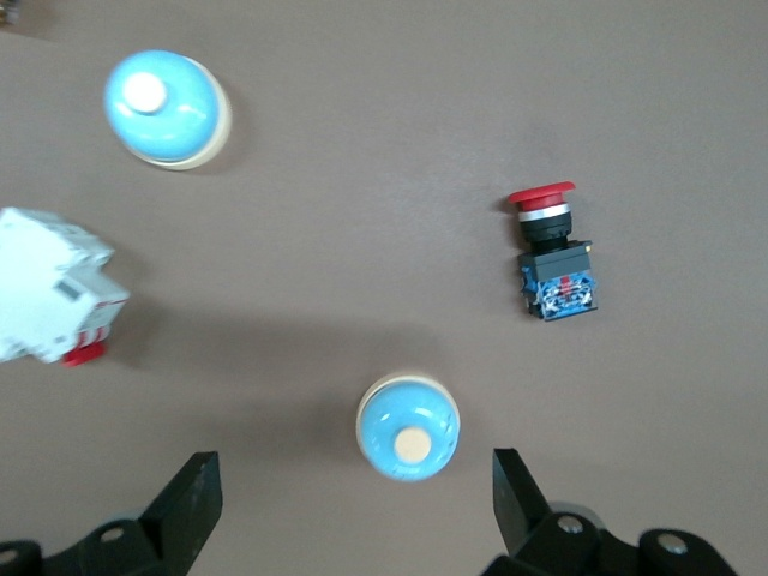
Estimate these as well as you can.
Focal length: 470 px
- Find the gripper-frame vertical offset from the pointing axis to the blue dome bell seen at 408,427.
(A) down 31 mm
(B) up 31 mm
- A
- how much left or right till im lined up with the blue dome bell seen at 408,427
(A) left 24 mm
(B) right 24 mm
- B
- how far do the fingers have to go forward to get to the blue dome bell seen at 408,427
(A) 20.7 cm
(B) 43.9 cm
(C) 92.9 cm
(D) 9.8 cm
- D
